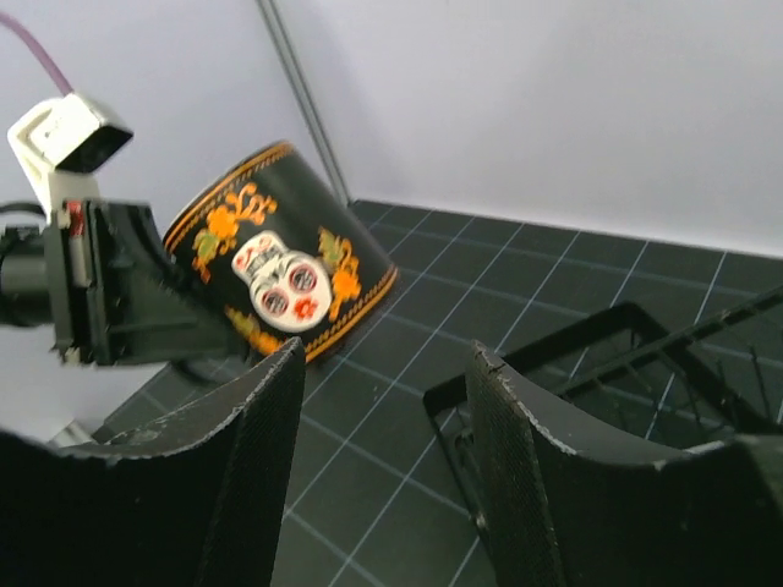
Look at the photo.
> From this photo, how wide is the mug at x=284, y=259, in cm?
10.9 cm
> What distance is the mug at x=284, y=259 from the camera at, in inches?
10.4 in
